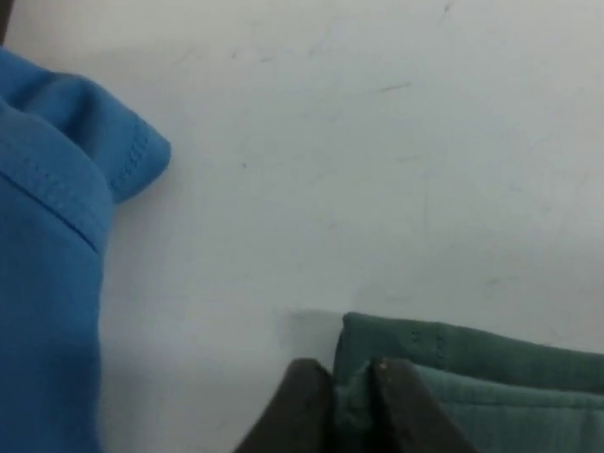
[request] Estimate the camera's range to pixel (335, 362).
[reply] 17.6 cm.
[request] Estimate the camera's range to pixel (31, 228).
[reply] 14.9 cm.
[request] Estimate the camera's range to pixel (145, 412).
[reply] 17.5 cm.
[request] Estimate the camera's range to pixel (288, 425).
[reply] 9.2 cm.
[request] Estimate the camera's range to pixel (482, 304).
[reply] 17.8 cm.
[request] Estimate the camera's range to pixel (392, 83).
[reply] 19.4 cm.
